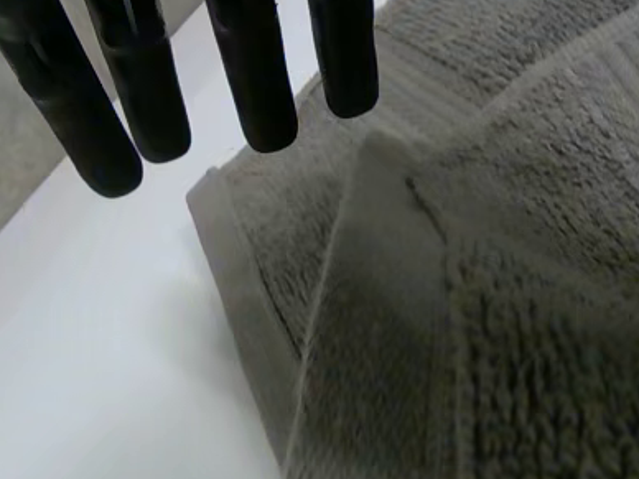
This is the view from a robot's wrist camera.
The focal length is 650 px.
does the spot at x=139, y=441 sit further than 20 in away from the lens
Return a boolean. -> false
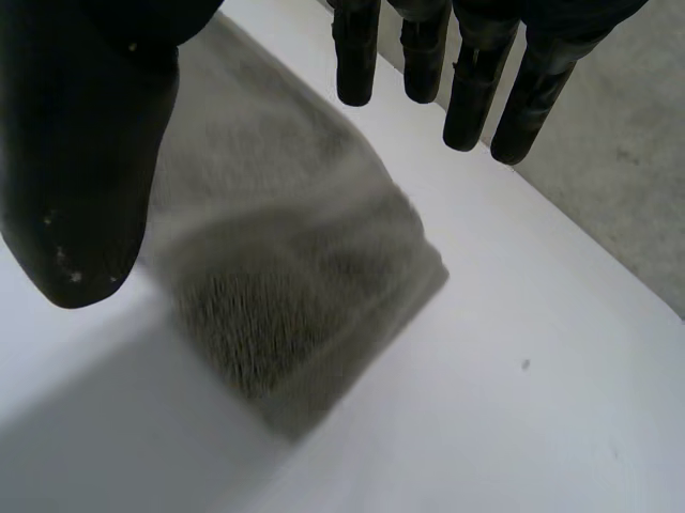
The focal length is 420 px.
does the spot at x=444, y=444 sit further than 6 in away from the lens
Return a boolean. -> true
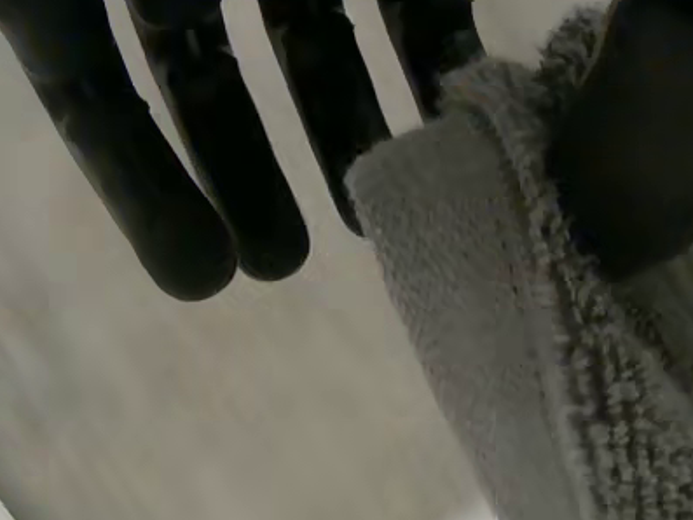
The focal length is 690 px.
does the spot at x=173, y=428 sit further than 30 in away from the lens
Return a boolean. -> false
